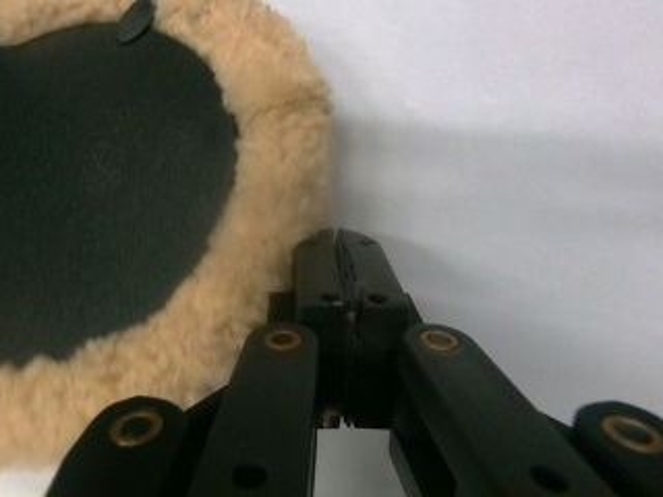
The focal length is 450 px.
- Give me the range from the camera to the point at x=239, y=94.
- ~12.2 cm
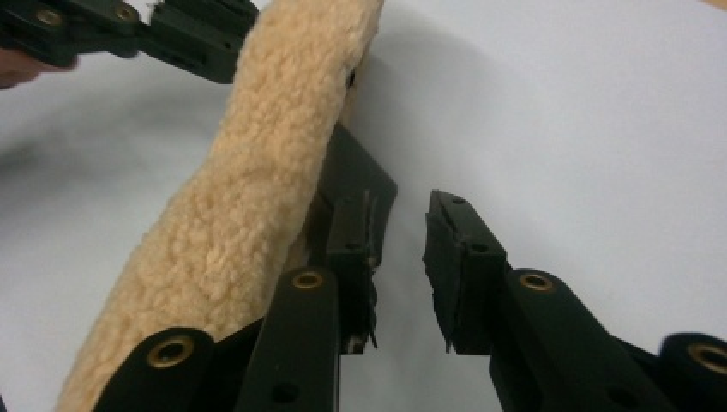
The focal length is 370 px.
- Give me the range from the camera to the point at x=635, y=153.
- ~22.3 cm
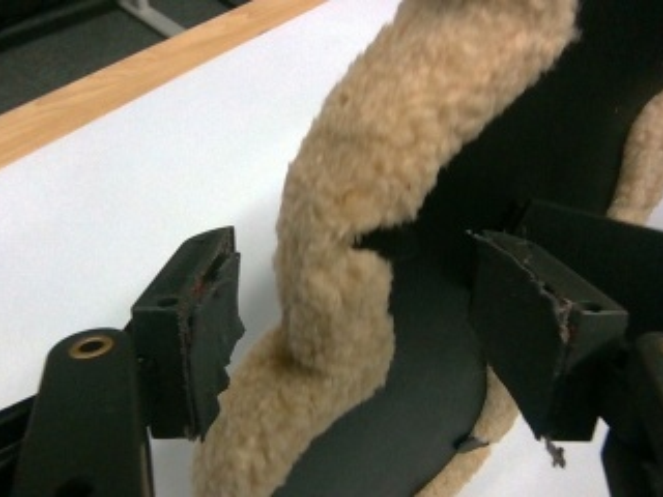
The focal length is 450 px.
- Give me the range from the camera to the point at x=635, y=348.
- ~6.5 cm
